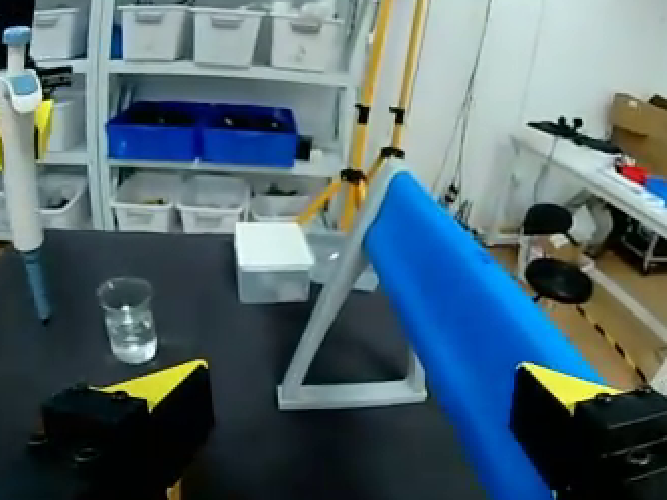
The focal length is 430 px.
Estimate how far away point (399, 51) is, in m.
2.260
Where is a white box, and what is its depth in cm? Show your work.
Position in the image: (273, 257)
Edges: (236, 263), (313, 263)
Apparent size = 313 - 236 = 77 px
Physical size ≈ 10.4 cm
Depth = focal length · physical size / apparent size = 430 · 10.4 / 77 = 58.1 cm
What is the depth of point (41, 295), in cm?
40.7
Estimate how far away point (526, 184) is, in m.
2.856
